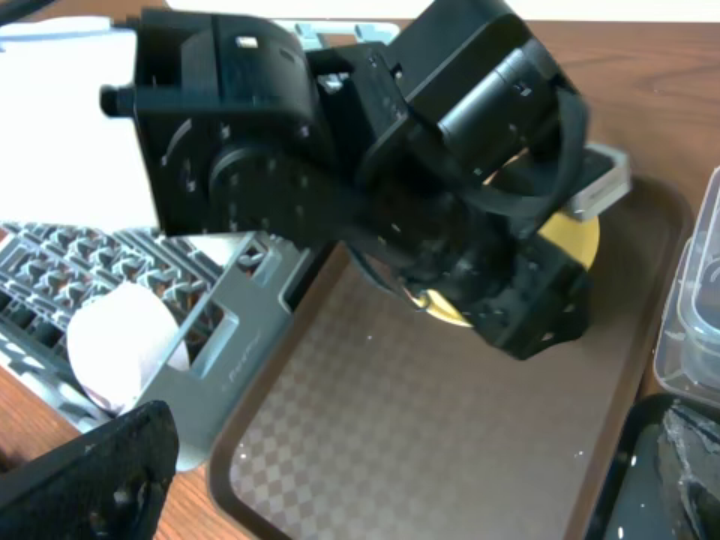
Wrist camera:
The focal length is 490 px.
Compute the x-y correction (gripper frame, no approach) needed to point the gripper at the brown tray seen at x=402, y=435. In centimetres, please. Left by 0.7 centimetres, down by 21.2 centimetres
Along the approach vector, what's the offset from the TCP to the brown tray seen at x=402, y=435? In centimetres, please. 22.5 centimetres
